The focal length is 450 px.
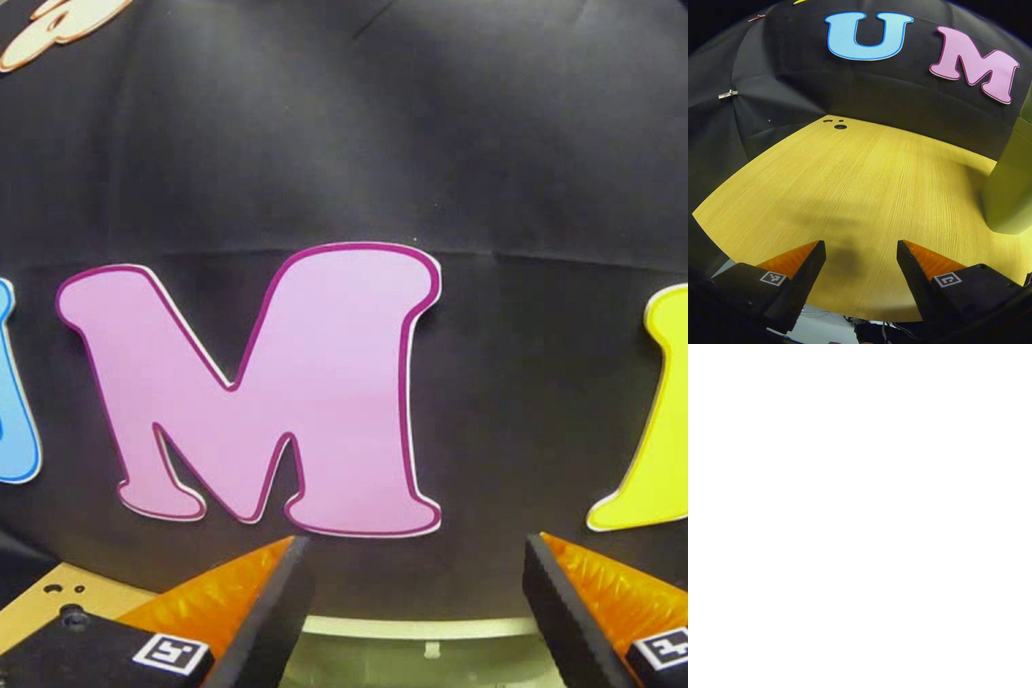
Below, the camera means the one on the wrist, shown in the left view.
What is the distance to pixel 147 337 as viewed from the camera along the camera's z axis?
0.350 m

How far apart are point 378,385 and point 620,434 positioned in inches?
8.43

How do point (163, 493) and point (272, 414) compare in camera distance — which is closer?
point (272, 414)

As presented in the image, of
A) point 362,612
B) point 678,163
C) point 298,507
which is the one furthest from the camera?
point 362,612

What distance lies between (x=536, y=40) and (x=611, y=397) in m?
0.337

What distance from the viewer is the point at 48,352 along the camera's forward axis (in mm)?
381

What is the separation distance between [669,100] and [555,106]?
0.358 ft

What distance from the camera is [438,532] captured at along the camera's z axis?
0.368 meters

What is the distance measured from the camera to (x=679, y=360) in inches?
10.91

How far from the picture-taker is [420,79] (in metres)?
0.261

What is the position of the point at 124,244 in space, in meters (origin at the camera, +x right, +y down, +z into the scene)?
(-0.193, -0.097, 0.334)

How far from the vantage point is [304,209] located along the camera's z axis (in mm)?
303

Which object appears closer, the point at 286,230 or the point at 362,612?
the point at 286,230

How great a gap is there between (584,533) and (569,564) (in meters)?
0.331

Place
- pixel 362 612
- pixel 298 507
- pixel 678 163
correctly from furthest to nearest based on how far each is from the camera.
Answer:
pixel 362 612, pixel 298 507, pixel 678 163

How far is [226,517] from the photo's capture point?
1.327ft

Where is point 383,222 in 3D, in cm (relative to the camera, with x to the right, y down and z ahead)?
(2.6, -9.7, 29.4)

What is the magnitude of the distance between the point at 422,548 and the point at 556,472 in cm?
15.8

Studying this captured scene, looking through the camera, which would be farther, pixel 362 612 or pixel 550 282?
pixel 362 612

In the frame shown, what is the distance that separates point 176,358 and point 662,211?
413mm

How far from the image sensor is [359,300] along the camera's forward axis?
31.0cm

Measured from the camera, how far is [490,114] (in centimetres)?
25.9

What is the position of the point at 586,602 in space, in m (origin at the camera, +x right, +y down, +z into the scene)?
(0.058, 0.075, 0.079)
